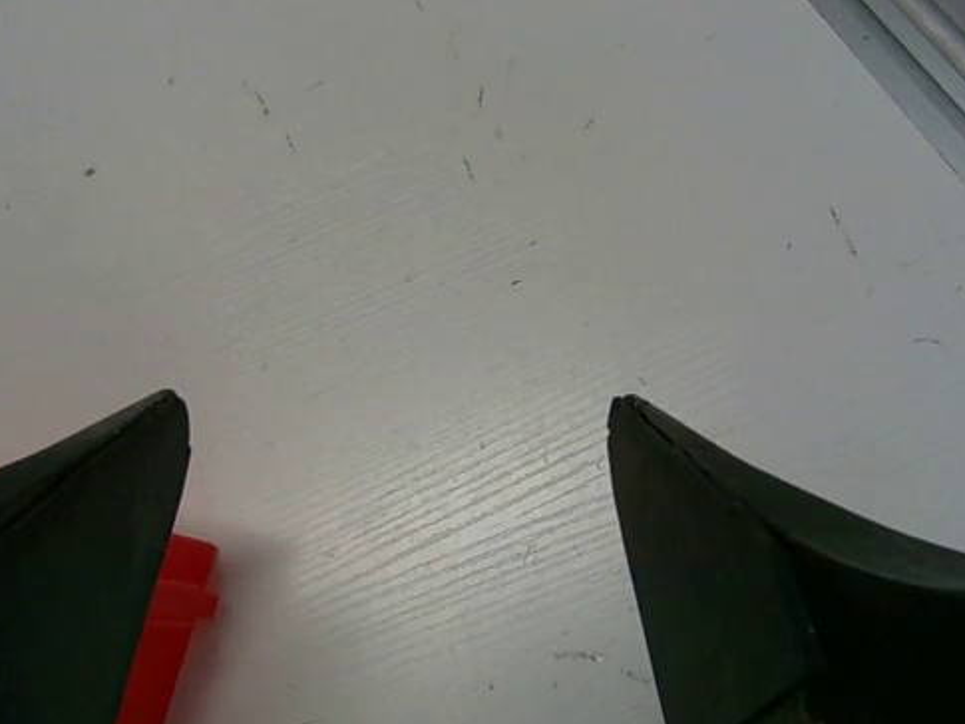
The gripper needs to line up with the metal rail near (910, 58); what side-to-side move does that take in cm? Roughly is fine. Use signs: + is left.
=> -24
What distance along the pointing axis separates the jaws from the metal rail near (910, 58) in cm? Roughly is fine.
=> 25
